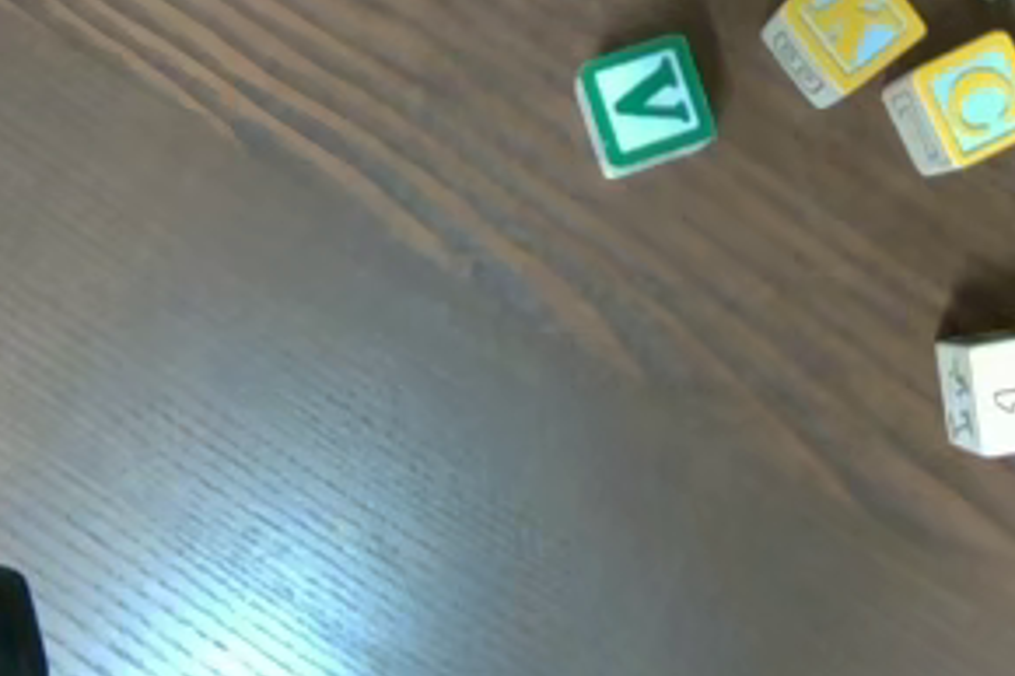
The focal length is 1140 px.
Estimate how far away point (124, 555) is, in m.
0.327
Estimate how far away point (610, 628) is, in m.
0.331
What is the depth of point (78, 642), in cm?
32.6
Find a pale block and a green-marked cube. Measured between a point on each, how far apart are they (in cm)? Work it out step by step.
Pale block: at (1009, 373), depth ≈ 30.5 cm
Green-marked cube: at (645, 106), depth ≈ 30.5 cm
Difference in the image plane ≈ 12.1 cm
Depth difference = 30.5 - 30.5 = 0.0 cm
Distance = √(difference in the image plane² + depth difference²) = √(12.1² + 0.0²) = 12.1 cm
